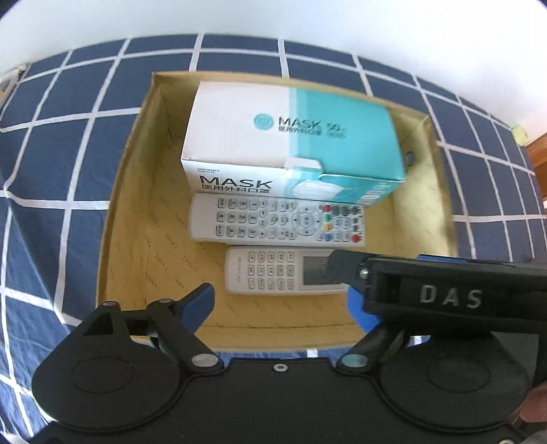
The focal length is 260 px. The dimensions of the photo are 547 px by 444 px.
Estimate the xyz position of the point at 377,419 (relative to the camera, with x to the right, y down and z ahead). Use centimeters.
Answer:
(2.0, 4.0, 3.9)

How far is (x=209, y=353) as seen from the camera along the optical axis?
0.066 metres

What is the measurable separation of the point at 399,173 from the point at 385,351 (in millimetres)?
214

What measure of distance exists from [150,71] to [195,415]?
0.425 metres

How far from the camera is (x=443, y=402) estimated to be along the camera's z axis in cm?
3.9

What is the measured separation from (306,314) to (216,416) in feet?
0.782

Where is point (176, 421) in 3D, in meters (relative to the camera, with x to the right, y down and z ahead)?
(-0.022, 0.040, 0.038)

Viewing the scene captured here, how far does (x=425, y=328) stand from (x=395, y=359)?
2.6 cm

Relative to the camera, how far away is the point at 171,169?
0.273m

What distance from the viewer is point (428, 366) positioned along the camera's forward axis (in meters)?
0.054

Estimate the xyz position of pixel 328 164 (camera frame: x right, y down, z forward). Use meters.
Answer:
(0.043, -0.060, 0.223)

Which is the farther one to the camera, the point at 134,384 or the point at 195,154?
the point at 195,154

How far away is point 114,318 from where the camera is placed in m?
0.079

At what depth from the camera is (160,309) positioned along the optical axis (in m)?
0.095

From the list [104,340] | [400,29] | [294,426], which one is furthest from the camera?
[400,29]

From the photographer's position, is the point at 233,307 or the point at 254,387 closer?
the point at 254,387

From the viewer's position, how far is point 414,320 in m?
0.078

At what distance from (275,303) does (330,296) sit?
63mm

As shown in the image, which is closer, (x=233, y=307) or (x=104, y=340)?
(x=104, y=340)

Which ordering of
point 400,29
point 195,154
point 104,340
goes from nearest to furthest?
point 104,340, point 195,154, point 400,29

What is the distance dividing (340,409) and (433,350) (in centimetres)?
3.8

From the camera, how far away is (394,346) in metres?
0.070

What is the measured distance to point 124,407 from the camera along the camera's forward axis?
0.123ft
